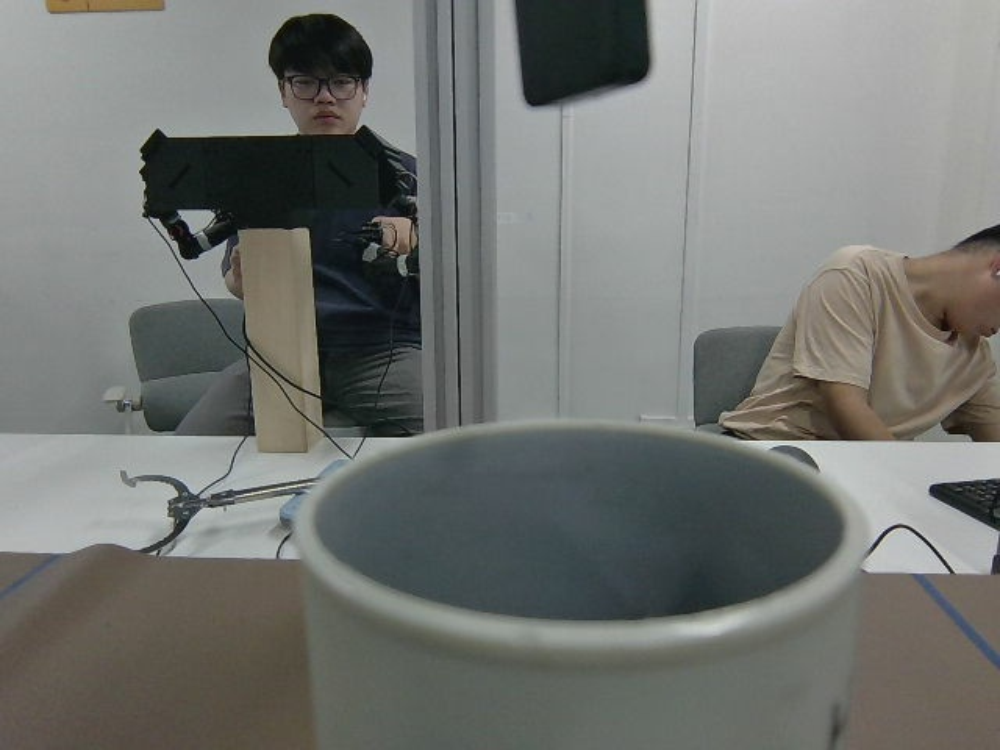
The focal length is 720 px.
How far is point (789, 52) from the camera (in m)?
2.32
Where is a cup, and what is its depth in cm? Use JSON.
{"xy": [564, 585], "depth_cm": 15.4}
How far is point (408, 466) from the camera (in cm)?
13.7
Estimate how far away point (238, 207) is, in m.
1.22
